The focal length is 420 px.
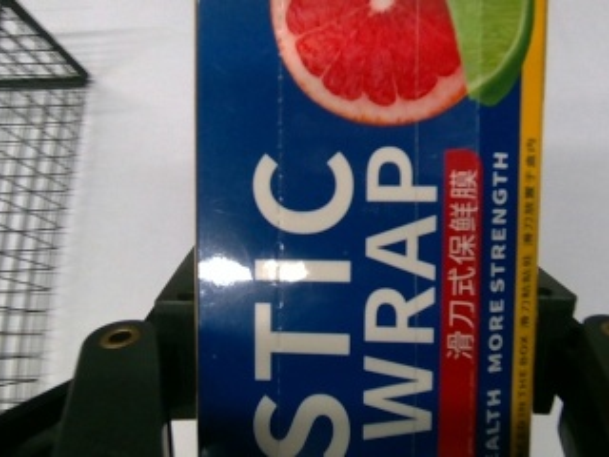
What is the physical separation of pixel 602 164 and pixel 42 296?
1.191 ft

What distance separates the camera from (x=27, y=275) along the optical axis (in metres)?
0.266

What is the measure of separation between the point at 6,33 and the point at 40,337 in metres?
0.218

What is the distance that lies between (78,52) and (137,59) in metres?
0.046

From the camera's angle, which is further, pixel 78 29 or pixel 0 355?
pixel 78 29

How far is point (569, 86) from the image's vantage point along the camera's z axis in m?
0.269

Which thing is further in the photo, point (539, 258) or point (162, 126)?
point (162, 126)

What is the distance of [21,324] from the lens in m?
0.259

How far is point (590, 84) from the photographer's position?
0.268 metres

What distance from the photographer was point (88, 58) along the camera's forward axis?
0.301 meters

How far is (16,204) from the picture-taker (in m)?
0.277

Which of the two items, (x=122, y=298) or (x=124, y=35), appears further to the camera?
(x=124, y=35)

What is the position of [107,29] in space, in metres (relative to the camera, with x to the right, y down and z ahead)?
(-0.145, -0.147, 0.305)

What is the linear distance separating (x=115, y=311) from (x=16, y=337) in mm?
64

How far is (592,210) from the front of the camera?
9.85 inches

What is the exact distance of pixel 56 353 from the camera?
25.3cm

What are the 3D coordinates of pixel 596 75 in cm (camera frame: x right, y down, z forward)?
(19.4, -10.2, 26.9)
